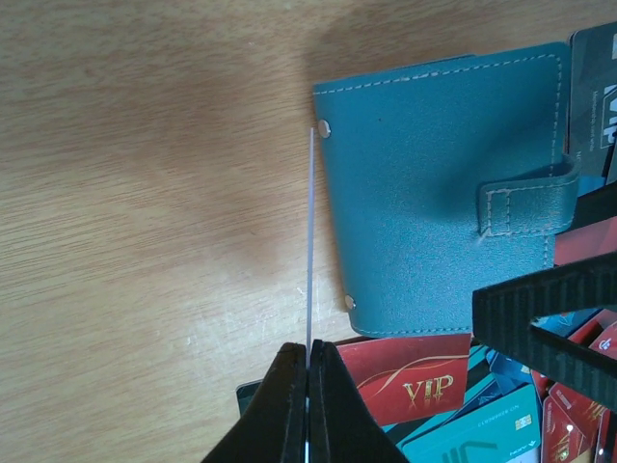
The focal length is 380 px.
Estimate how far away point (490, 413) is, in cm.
21.5
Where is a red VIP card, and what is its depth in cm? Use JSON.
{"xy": [408, 378], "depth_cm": 19.5}
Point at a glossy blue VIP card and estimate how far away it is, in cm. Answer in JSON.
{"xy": [497, 433], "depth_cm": 22.2}
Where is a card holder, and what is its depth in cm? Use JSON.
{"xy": [453, 182], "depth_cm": 13.1}
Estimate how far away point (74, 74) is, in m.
0.120
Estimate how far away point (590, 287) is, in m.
0.090
